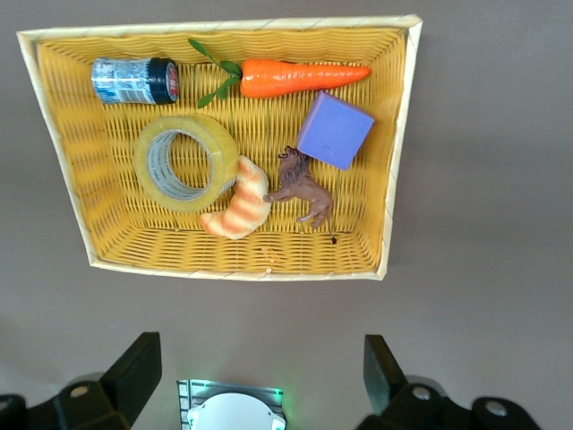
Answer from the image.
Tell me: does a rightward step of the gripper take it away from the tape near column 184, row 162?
Yes

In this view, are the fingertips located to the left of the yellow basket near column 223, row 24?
No

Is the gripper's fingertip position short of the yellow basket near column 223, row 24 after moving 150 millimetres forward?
Yes

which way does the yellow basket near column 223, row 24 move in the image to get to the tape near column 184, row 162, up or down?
down

